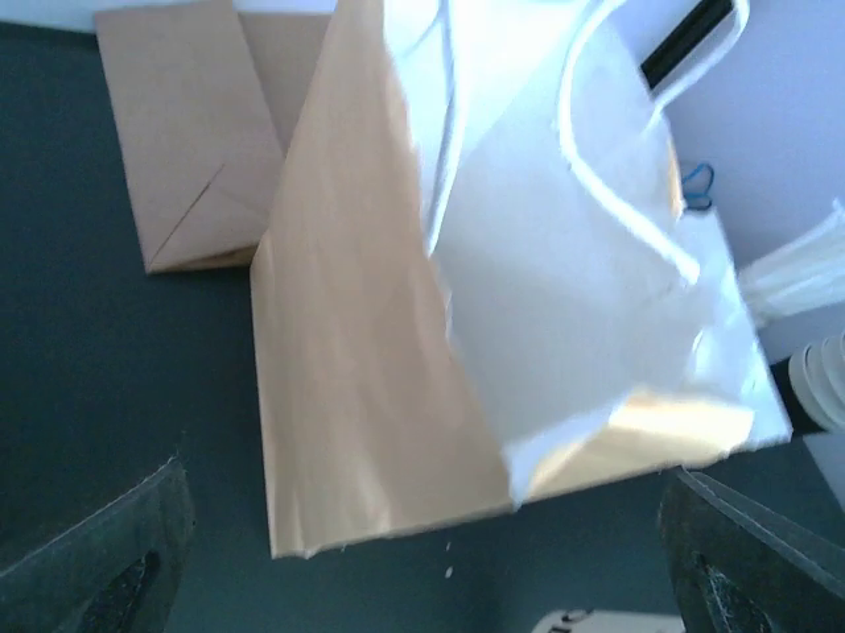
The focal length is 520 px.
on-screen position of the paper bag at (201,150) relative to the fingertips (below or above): above
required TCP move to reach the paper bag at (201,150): left 18.0 centimeters, up 1.7 centimeters, forward 34.5 centimeters
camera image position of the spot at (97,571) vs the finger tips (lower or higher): lower
